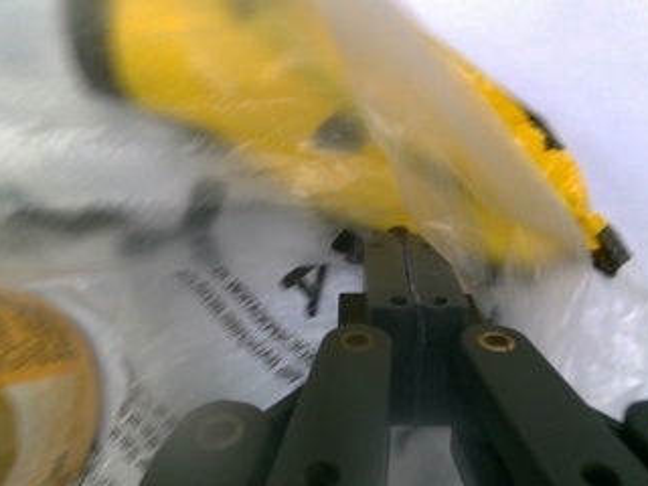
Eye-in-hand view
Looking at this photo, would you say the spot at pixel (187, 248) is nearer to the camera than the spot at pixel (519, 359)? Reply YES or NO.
NO
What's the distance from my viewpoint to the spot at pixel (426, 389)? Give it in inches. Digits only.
3
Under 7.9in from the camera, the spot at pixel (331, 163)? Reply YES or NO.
YES
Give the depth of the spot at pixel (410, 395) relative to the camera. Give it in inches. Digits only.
3
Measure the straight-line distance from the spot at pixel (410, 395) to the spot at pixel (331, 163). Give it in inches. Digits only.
3
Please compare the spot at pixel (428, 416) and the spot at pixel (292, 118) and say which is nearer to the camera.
spot at pixel (428, 416)
